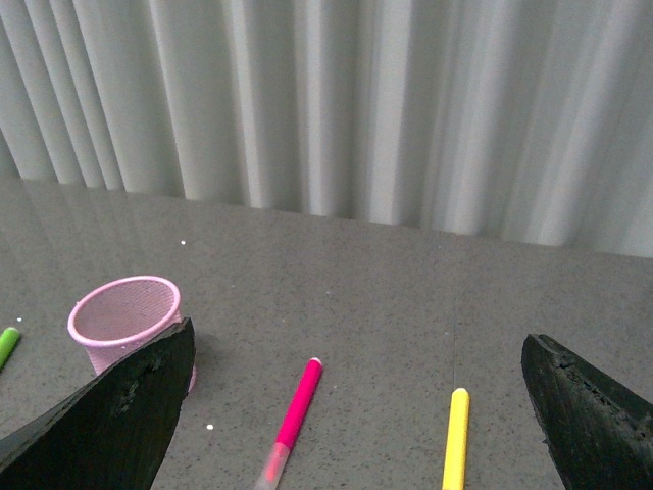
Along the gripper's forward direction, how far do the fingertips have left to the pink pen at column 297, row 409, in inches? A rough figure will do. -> 6 inches.
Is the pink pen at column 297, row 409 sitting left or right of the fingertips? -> Left.
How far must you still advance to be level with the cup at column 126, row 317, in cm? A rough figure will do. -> 23 centimeters.
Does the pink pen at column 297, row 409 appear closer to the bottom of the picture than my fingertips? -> Yes.
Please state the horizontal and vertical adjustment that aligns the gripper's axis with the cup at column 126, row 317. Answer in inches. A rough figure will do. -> Go 8 inches left and 7 inches down.
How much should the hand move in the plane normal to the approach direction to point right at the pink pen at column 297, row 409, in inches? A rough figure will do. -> Left: 1 inch; down: 9 inches.
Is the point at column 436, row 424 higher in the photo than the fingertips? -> No.
